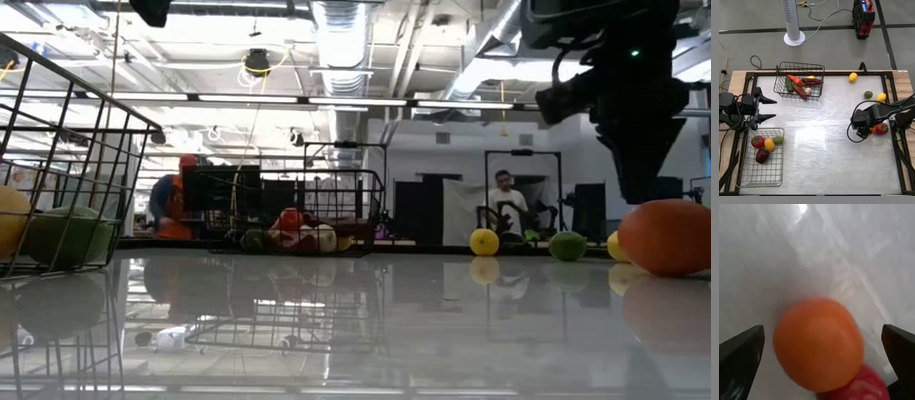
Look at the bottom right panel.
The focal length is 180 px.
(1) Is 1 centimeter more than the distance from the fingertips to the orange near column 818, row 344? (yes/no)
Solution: No
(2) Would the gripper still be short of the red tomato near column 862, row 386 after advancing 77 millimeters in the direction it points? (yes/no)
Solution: No
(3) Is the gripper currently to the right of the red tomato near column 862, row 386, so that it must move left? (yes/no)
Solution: No
